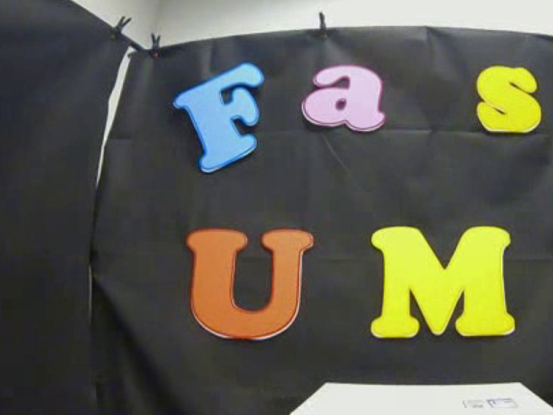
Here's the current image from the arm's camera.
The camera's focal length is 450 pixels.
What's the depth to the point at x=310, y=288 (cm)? Around 99.5 cm
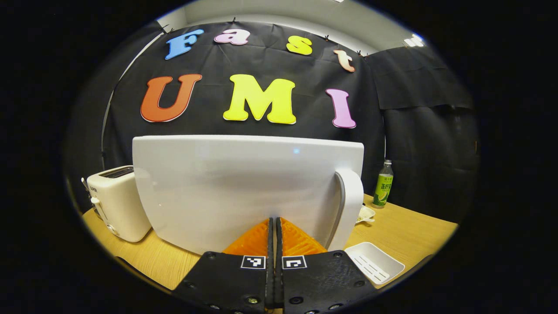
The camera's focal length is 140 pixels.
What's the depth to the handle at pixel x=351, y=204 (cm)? Around 12.1 cm
